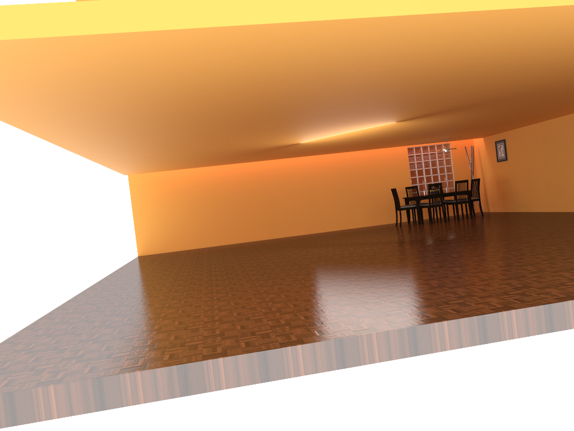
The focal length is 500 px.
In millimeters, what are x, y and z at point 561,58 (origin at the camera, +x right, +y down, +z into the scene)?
(2341, -1342, 4241)

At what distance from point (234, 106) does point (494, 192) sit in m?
8.40

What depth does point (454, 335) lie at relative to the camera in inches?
110

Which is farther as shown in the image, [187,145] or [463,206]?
[463,206]

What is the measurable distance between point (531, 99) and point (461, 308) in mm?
4479

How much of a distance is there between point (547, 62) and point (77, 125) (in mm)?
4288

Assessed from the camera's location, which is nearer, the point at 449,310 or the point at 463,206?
the point at 449,310

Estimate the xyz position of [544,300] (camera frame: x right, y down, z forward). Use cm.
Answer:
(155, 51, 299)

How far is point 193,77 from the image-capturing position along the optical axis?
349cm

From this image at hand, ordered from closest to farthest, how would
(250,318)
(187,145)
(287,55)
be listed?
(287,55) < (250,318) < (187,145)

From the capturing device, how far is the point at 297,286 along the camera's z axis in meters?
4.51

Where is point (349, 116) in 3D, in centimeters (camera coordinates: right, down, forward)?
(76, -120, 603)

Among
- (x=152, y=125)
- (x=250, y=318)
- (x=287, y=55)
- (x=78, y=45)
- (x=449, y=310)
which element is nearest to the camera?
(x=78, y=45)

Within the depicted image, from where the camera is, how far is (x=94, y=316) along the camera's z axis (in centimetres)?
423

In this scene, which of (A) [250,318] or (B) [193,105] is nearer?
(A) [250,318]

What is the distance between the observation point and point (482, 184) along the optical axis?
11687 millimetres

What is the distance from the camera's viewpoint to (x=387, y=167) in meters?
11.5

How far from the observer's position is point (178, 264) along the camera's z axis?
25.7 ft

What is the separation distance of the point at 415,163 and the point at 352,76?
801cm

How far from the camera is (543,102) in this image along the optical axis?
6.85 meters

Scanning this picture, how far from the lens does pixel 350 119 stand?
6257 millimetres

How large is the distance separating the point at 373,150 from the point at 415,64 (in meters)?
7.65

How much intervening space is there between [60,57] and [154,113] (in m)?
1.75
